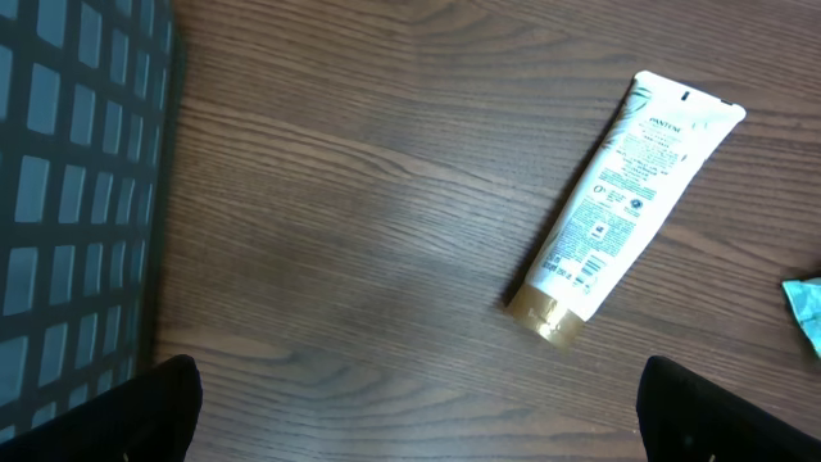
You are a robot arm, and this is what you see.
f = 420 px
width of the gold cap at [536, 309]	25 millimeters
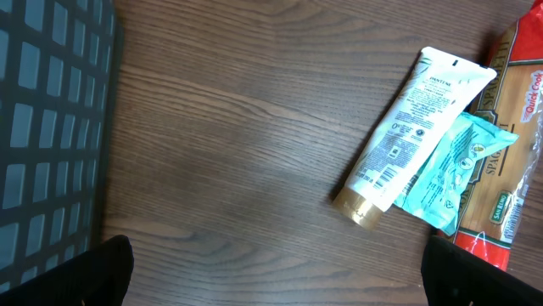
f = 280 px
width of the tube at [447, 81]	61 millimeters
